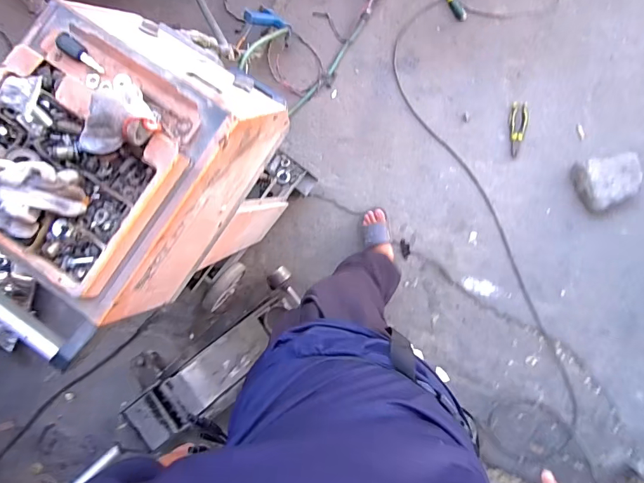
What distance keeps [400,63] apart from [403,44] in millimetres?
73

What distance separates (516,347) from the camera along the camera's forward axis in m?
1.438

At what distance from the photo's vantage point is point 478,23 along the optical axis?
1.444 m

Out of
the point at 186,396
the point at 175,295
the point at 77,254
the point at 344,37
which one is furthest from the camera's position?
the point at 344,37

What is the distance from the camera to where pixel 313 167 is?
1.454 m

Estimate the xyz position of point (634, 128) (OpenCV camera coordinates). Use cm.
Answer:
(112.5, -41.4, 146.1)

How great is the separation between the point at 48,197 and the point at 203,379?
3.086ft

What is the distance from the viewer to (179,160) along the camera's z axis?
55.9cm

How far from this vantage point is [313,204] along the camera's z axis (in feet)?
4.775

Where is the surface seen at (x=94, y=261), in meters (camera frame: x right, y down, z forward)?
(-0.331, 0.028, 0.551)

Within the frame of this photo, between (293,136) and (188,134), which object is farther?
(293,136)

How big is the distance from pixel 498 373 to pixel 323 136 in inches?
41.11

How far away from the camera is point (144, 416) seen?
130.1 cm

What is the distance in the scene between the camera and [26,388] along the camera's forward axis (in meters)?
1.500

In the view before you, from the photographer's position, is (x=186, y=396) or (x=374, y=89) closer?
(x=186, y=396)

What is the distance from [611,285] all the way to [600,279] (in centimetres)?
4.0

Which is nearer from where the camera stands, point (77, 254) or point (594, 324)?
point (77, 254)

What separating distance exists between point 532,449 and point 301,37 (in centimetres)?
168.5

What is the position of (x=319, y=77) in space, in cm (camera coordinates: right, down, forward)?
(-1.2, -62.5, 144.0)

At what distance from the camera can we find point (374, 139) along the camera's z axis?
145.7 centimetres

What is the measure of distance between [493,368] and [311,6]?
1490mm

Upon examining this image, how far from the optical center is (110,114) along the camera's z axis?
0.505 meters

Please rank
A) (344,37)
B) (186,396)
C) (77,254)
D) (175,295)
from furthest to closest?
(344,37), (186,396), (175,295), (77,254)
